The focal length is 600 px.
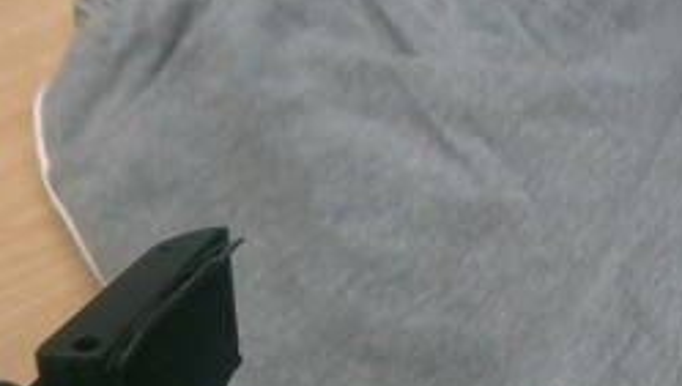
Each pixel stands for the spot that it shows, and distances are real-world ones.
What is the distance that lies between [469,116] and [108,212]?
12.2 centimetres

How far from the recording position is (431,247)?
0.189 meters

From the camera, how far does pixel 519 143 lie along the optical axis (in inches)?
8.15

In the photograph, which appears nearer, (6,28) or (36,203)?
(36,203)

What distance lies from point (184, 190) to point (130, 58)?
5.0cm

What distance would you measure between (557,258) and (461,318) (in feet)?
0.134

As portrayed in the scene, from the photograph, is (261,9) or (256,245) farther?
(261,9)

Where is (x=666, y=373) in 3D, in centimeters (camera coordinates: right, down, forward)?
(10.4, 5.8, 17.7)

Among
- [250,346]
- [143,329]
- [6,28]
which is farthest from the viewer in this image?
[6,28]

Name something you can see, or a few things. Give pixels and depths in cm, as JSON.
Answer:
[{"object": "grey cloth", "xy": [480, 171], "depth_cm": 20.0}]

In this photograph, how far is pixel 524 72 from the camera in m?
0.216

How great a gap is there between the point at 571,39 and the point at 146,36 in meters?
0.176

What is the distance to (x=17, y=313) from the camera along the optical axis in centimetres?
19.3

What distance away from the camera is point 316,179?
0.196m

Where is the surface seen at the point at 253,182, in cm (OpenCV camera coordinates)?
(-2.8, -0.3, 19.7)

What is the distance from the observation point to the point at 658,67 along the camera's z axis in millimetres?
252

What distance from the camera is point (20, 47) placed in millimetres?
257

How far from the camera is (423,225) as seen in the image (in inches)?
7.54
